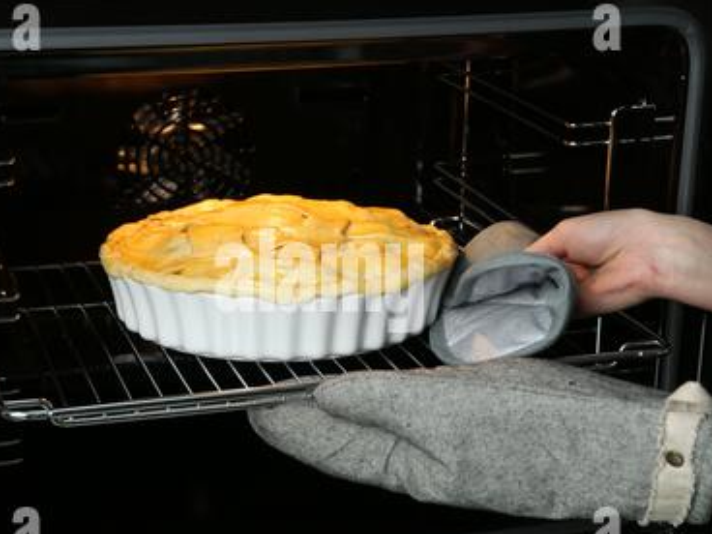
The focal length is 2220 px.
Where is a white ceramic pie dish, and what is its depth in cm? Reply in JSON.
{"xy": [275, 320], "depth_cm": 146.9}
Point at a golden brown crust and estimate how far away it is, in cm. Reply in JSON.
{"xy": [279, 248], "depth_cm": 151.5}
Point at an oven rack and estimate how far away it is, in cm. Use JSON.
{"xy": [175, 384], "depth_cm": 164.6}
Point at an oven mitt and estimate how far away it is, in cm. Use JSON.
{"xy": [517, 440], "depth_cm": 137.9}
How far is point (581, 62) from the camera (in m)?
1.587
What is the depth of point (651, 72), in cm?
154.4
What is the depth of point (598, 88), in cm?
159.3
